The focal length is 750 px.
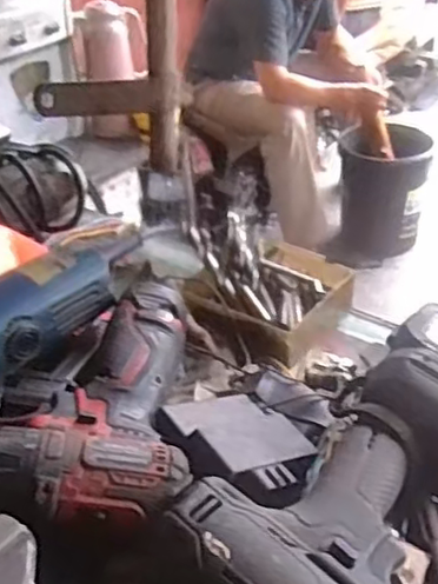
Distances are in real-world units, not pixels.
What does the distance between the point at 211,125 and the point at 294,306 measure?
6.158 feet

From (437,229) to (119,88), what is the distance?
6.881 ft

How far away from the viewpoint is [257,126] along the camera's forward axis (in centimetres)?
234.6

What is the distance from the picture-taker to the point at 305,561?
0.331 metres

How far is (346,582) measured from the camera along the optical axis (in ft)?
1.069

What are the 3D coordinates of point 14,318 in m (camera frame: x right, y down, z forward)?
(-0.131, 0.018, 0.485)

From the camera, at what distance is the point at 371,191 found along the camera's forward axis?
244.2 cm

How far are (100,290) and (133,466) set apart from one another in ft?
0.549

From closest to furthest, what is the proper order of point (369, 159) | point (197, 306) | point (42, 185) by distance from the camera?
point (197, 306) → point (42, 185) → point (369, 159)

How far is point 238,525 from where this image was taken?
33.9 centimetres

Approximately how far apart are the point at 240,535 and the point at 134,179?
1850 millimetres

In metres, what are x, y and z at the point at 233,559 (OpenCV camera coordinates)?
(0.007, 0.119, 0.326)

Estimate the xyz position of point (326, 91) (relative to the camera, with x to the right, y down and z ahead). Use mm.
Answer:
(319, -590, 2254)

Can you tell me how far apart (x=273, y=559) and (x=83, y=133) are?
76.30 inches

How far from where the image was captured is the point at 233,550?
12.97 inches

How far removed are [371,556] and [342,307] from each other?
283 millimetres

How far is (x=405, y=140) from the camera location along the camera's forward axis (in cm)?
247.6

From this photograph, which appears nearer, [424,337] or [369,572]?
[369,572]

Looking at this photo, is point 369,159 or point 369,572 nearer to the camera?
point 369,572

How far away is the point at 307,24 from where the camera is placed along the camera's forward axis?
8.151 feet

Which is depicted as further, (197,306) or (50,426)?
(197,306)

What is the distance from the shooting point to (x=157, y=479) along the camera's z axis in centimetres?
39.4

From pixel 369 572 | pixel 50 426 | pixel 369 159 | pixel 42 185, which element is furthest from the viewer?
pixel 369 159
